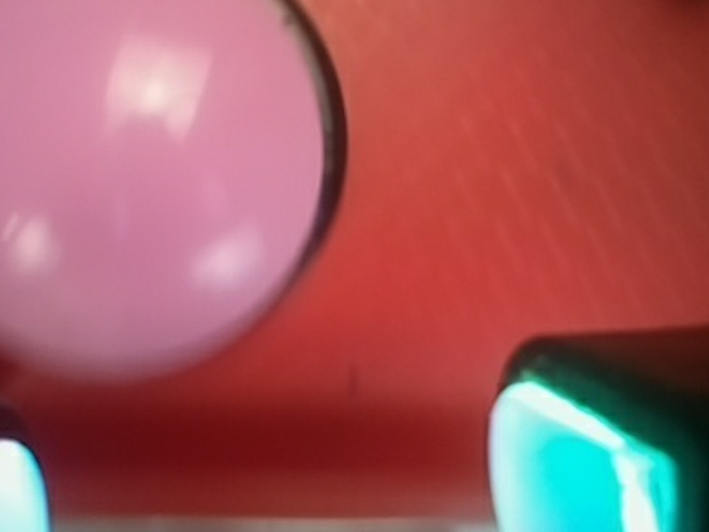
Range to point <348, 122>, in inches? 5
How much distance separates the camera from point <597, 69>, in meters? 0.14
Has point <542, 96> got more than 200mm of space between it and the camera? no
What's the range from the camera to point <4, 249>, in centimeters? 9
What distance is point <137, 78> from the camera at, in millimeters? 90
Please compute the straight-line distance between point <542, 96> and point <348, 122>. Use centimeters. 5
